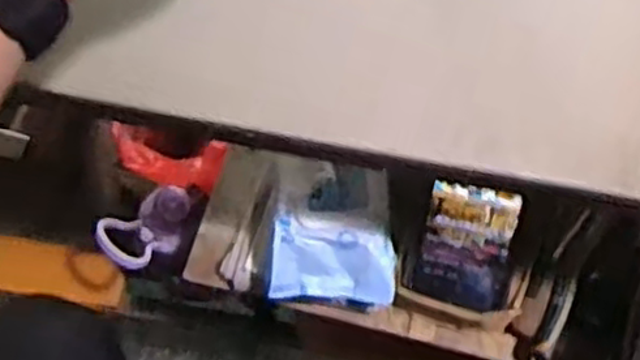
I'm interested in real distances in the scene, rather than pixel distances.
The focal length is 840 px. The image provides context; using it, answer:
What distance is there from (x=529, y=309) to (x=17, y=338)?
0.411 metres

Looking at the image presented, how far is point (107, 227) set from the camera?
72.2 cm

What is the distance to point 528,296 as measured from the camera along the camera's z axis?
61.9 cm

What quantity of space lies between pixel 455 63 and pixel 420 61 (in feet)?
0.066

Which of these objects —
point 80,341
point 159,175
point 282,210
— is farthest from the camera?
point 159,175

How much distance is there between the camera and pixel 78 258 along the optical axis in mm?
869

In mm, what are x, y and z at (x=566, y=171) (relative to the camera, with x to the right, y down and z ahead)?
(131, -5, 441)

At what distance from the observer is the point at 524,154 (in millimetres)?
452

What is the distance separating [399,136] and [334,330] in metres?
0.641

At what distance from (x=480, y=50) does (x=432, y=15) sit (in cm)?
3.5

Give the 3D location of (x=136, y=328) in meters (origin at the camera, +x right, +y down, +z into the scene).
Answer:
(-0.239, 0.194, 1.119)

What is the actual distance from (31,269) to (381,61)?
1.683 ft

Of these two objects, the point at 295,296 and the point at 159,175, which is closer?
the point at 295,296

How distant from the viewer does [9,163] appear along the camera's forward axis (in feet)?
2.610

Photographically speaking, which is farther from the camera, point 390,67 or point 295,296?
point 295,296

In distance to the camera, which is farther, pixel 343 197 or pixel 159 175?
pixel 159 175

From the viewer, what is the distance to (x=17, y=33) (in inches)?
12.50

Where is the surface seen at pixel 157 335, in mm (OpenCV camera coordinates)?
(-213, 205, 1122)

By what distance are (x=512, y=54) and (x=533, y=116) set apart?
4.0 cm

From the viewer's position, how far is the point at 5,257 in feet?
2.734

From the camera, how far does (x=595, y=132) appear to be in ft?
1.462

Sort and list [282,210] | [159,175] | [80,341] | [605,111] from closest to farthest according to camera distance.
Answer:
[605,111], [282,210], [80,341], [159,175]

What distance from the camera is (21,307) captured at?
705 millimetres
